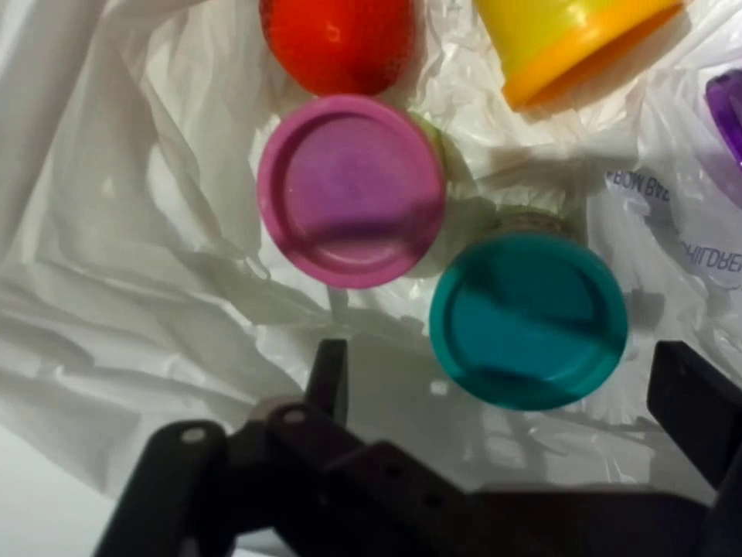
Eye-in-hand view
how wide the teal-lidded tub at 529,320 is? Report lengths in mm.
50 mm

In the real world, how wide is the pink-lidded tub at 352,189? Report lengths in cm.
5.0 cm

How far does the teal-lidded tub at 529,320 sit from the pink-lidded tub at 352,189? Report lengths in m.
0.059 m

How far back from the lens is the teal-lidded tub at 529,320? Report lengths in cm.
15.2 cm

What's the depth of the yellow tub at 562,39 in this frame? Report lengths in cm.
13.1 cm

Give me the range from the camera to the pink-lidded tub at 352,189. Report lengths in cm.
15.1 cm

